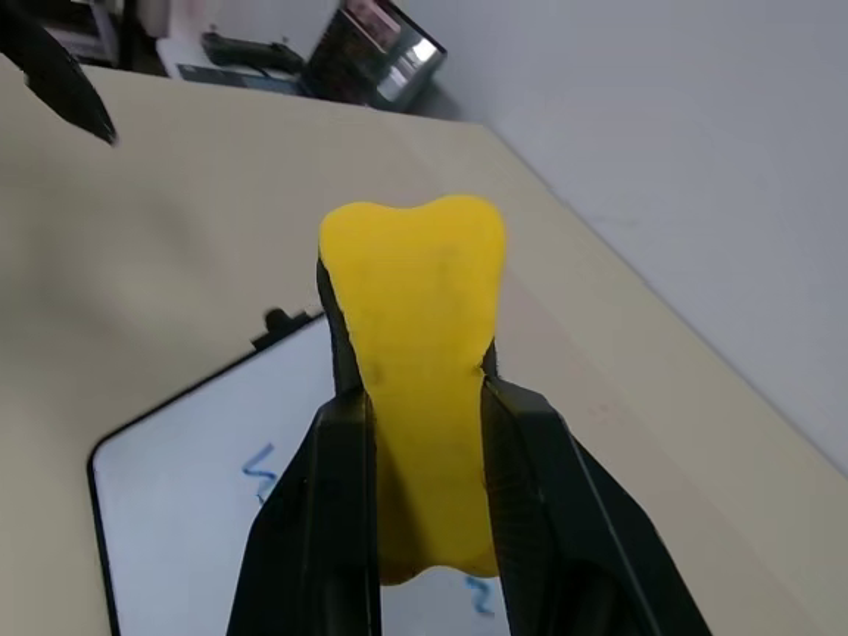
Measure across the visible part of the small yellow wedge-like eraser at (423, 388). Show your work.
Real size ≈ 6.2 cm
Endpoints: (410, 209), (437, 565)
Size in the image = √((437 − 410)² + (565 − 209)²) = 357 px
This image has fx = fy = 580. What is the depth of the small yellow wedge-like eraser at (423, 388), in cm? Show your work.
Distance from the camera = focal length × real size / size in the image = 580 × 6.2 / 357 = 10.1 cm
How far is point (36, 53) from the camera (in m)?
0.239
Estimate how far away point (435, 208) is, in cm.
10.8
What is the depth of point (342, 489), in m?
0.068
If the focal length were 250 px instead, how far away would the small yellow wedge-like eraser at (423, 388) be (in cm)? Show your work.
Distance from the camera = focal length × real size / size in the image = 250 × 6.2 / 357 = 4.3 cm
